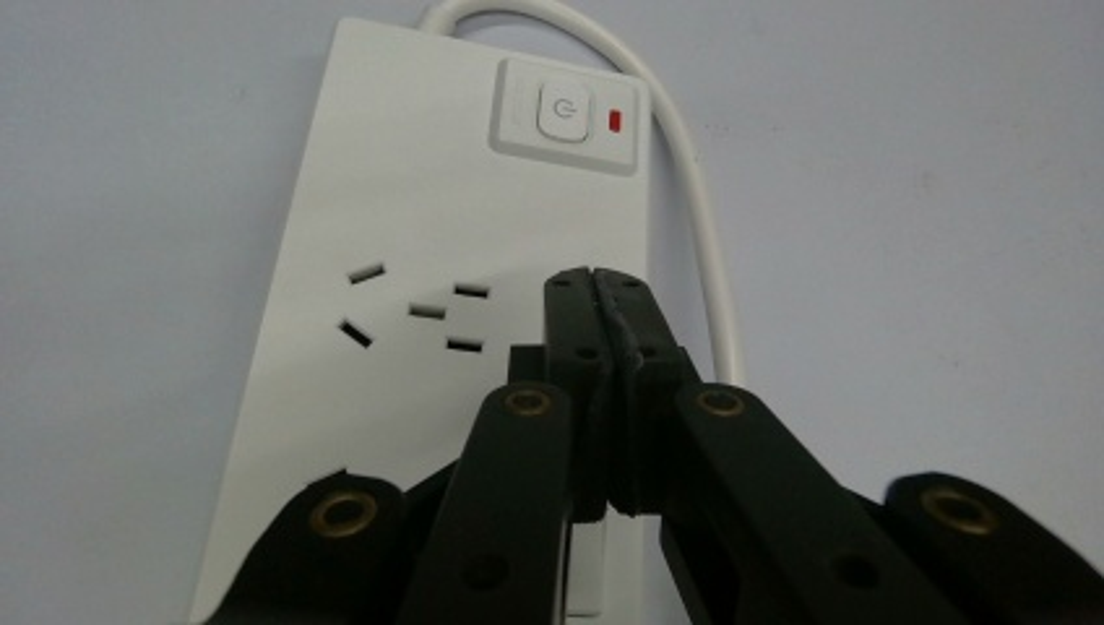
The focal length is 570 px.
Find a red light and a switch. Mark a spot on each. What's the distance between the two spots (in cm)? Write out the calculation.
Red light: at (615, 123), depth ≈ 14.9 cm
Switch: at (561, 110), depth ≈ 14.5 cm
Difference across the image ≈ 1.5 cm
Depth difference = 14.9 - 14.5 = 0.4 cm
Straight-line distance = √(difference across the image² + depth difference²) = √(1.5² + 0.4²) = 1.6 cm
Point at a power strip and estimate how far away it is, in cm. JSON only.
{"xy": [391, 235], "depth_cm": 12.9}
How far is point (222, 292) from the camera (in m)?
0.141
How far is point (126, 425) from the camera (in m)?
0.128
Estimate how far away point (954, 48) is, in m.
0.227
